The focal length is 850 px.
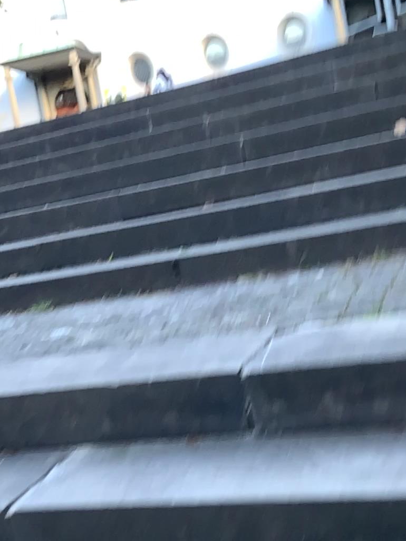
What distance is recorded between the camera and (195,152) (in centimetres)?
462

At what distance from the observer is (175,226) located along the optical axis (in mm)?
3822

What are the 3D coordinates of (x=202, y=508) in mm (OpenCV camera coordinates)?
(-1, 433, 1557)

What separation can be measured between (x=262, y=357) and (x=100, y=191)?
276 cm

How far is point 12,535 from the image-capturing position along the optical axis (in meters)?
1.63

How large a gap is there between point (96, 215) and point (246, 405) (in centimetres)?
262

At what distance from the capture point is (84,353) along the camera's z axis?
2.45 m

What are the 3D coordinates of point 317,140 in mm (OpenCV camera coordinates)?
(565, -645, 4219)

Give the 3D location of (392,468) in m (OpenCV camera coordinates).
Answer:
(0.34, 0.36, 1.56)

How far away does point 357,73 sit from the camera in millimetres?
4829

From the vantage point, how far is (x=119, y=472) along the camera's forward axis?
179cm

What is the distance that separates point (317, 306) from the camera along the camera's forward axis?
2.66 meters

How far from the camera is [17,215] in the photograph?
4588mm

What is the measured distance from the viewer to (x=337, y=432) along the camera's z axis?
1.73m
